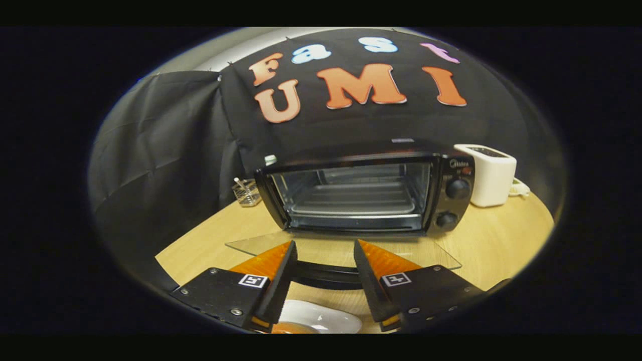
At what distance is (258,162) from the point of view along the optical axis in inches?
39.57

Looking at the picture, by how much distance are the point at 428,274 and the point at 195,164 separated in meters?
1.05

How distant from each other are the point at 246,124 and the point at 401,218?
100.6cm

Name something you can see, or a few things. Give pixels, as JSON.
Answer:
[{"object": "white toaster", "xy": [492, 175]}, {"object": "toaster oven", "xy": [366, 193]}, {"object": "clear container", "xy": [247, 193]}, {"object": "white plate", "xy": [321, 317]}, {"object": "wooden table", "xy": [501, 235]}]

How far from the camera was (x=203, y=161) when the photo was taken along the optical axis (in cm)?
76.0

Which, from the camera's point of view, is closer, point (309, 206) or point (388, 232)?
point (388, 232)

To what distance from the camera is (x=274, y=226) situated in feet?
1.34

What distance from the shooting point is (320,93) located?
665 millimetres

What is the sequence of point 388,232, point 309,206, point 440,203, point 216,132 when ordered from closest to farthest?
point 440,203 → point 388,232 → point 309,206 → point 216,132

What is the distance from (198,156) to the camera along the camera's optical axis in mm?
724

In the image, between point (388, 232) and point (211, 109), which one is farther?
point (211, 109)

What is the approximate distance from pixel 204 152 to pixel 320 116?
71.1cm

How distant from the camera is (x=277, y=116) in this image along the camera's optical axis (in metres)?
0.80

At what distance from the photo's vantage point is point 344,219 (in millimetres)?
295

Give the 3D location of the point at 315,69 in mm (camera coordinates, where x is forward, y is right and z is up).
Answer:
(592, -50, 646)

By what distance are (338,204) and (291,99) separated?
0.71m

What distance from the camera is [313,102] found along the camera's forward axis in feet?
2.30

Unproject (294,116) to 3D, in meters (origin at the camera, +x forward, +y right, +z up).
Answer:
(0.771, -0.160, 0.421)
